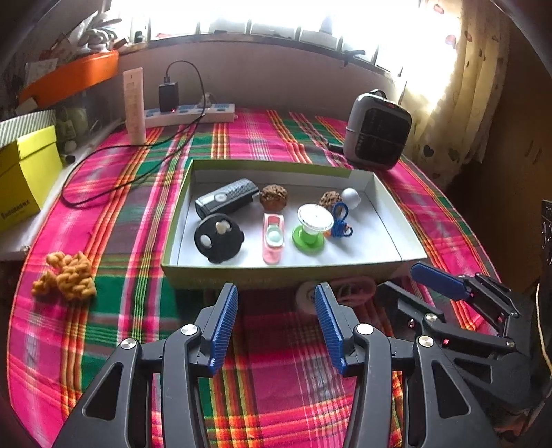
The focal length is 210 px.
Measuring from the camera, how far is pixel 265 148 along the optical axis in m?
0.337

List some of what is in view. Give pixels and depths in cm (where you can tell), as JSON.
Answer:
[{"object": "pink holder", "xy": [273, 238], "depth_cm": 17.8}, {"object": "white knob", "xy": [350, 197], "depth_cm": 24.2}, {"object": "power strip", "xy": [193, 114], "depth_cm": 37.0}, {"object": "shallow white box", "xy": [390, 221], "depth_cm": 23.7}, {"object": "black remote", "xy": [226, 199], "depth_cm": 20.2}, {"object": "blue cord toy", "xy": [340, 221]}]

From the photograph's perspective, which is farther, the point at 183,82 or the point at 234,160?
the point at 183,82

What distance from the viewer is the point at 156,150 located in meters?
0.295

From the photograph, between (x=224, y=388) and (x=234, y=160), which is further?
(x=234, y=160)

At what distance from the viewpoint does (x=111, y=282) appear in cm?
14.7

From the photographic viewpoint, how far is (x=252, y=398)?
113 mm

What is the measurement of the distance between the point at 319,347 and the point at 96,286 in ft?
0.666

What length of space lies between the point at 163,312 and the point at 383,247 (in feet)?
0.758

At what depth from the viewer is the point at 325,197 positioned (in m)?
0.229

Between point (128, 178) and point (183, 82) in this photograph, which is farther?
point (183, 82)

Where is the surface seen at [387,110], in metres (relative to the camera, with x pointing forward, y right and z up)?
(0.273, 0.185, 0.205)

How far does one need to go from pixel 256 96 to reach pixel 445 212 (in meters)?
0.553

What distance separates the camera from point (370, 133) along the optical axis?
0.998ft

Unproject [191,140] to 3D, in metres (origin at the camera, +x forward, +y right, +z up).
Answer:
(0.329, -0.149, 0.166)

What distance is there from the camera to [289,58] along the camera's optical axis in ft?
1.454

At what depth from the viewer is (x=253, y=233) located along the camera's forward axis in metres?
0.207

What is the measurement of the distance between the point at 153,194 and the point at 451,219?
0.501 metres
